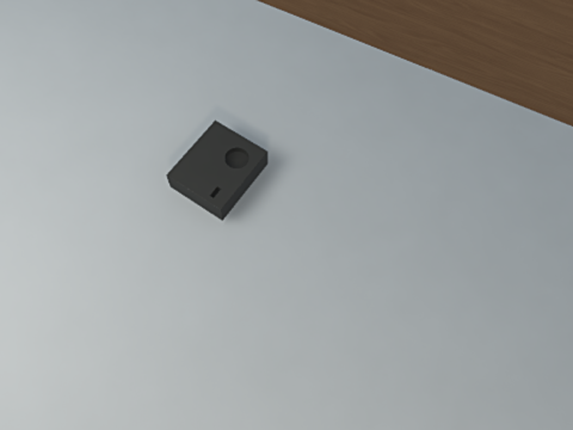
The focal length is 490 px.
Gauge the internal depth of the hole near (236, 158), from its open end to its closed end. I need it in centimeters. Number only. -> 0.7
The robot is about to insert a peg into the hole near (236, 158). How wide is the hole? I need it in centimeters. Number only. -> 2.2
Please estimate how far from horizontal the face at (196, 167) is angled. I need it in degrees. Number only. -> 0
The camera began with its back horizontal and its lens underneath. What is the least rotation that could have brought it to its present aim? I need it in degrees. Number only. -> 25
